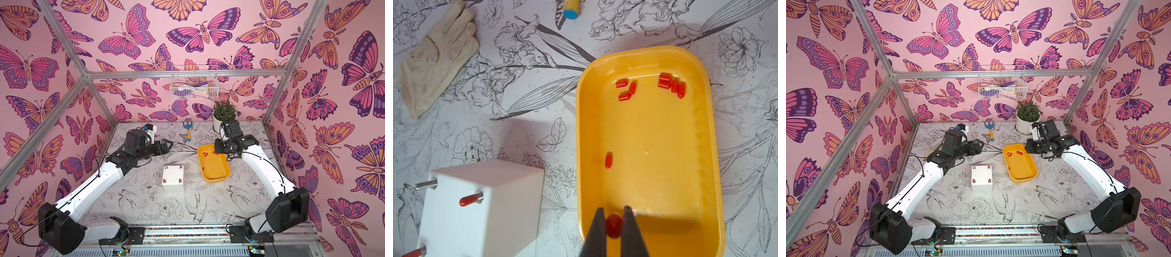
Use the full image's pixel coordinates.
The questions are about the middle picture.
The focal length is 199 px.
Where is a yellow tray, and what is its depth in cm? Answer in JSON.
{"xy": [656, 132], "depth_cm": 29.3}
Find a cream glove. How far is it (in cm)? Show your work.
Pixel: (436, 55)
Endpoints: (402, 100), (474, 14)
Apparent size = √((474 − 402)² + (100 − 14)²) = 112 px
True size ≈ 24.7 cm
Distance = focal length × true size / apparent size = 199 × 24.7 / 112 = 43.9 cm
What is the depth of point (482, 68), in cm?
40.7
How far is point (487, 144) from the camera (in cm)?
38.3
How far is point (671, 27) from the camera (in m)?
0.307
